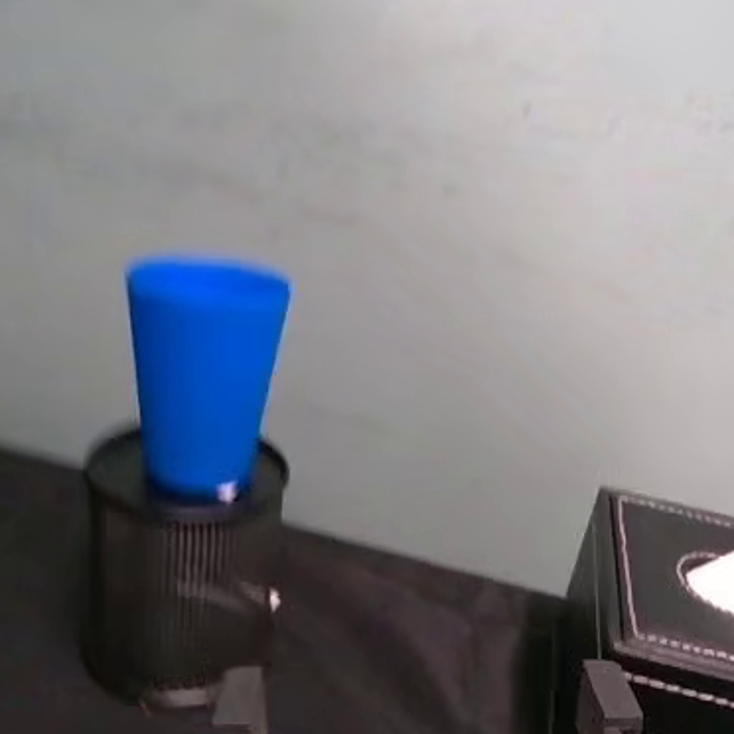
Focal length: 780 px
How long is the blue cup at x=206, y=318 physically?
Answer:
My estimate is 0.098 metres.
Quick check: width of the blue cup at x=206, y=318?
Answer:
Just about 0.050 metres.
